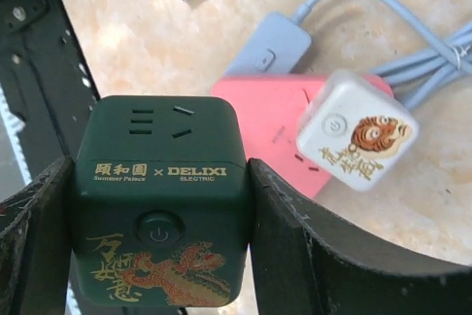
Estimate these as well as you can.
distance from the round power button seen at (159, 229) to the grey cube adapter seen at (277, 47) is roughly 26cm
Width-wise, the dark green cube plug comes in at 5cm.
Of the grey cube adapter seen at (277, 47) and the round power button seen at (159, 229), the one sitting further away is the grey cube adapter.
